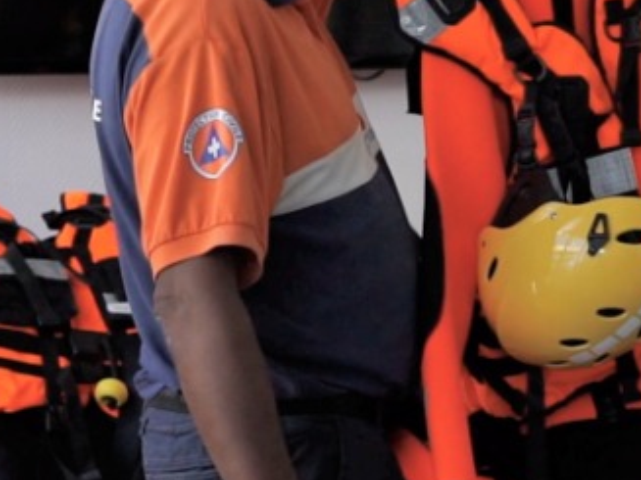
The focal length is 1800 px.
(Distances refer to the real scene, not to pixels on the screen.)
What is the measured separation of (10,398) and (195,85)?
3.20ft

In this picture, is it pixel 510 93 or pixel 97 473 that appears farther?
pixel 97 473

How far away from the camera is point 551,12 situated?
1985 millimetres

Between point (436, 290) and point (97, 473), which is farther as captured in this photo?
point (97, 473)

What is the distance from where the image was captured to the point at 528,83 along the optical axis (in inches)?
75.5

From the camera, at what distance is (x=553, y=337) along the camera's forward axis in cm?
188

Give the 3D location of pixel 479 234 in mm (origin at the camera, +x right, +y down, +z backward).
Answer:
(170, -6, -1921)

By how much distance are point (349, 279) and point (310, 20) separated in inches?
10.6

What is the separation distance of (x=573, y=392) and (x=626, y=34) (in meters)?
0.42

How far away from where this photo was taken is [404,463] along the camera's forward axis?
233 cm

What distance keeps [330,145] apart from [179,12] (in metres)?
0.20

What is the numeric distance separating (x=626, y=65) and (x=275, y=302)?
1.78 feet

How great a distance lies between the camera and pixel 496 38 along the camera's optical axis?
75.2 inches

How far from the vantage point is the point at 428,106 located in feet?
6.35

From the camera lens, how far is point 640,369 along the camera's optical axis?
2.05m

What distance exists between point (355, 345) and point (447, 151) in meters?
0.32

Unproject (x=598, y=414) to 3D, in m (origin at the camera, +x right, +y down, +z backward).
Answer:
(0.32, 0.20, -2.06)

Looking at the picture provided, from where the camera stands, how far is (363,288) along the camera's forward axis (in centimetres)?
170

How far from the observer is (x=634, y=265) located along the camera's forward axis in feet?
6.04

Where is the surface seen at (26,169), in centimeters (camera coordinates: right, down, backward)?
(-49, -12, -308)
